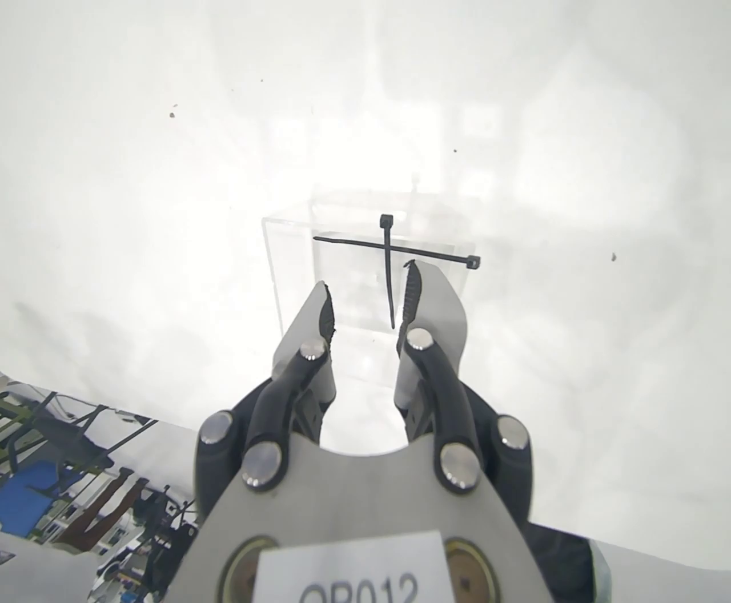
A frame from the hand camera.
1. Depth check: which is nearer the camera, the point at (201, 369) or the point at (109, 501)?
The point at (201, 369).
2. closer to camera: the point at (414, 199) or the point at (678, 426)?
The point at (414, 199).
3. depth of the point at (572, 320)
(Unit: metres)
Approx. 0.145 metres.
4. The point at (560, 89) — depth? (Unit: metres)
Approx. 0.101 metres.
